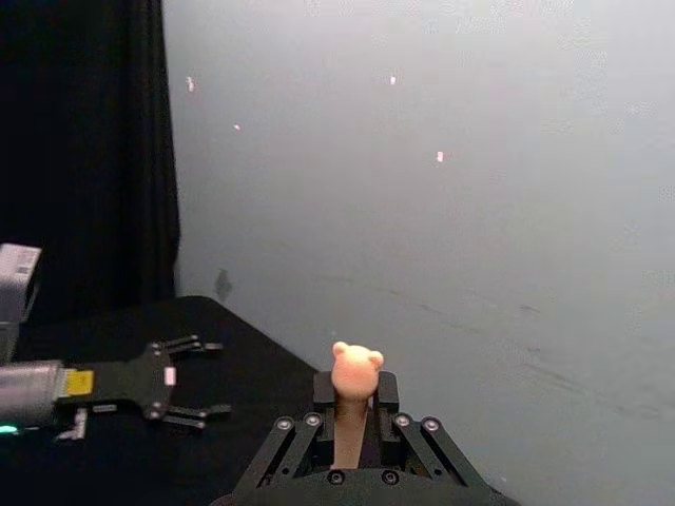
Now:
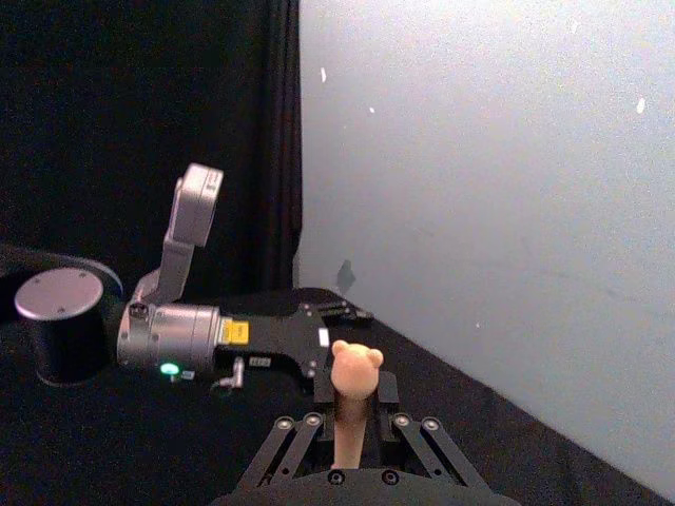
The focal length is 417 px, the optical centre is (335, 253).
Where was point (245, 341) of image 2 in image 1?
[88, 390]
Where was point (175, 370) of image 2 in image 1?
[12, 429]
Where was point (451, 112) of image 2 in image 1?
[305, 138]
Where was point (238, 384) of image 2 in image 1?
[80, 435]
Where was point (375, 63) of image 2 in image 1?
[238, 80]
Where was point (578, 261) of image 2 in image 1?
[405, 281]
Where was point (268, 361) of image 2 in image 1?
[113, 406]
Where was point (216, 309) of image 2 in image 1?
[56, 363]
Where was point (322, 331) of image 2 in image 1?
[168, 370]
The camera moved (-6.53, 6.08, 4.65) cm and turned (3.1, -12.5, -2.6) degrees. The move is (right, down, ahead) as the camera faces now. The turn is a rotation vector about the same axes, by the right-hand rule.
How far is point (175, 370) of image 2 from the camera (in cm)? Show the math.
In image 1: (12, 429)
Lens distortion: small
Corrected for the turn = (12, 429) rotated by (-3.1, 12.5, 2.6) degrees = (126, 420)
Parallax in y = 420 − 370 = 50 px
Pixels from centre = 420 − 253 = 167 px
Depth = (focal length × move down − pixels from centre × move ahead) / parallax = (417 × 6.08 − 167 × 4.65) / 50 = (2535.36 − 776.55) / 50 = 1758.81 / 50 = 35.2 cm
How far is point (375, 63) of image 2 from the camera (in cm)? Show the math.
In image 1: (238, 80)
Lens distortion: small
Corrected for the turn = (238, 80) rotated by (-3.1, 12.5, 2.6) degrees = (339, 108)
Parallax in y = 108 − 63 = 45 px
Pixels from centre = 108 − 253 = -145 px
Depth = (focal length × move down − pixels from centre × move ahead) / parallax = (417 × 6.08 − (-145) × 4.65) / 45 = (2535.36 − (-674.25)) / 45 = 3209.61 / 45 = 71.3 cm
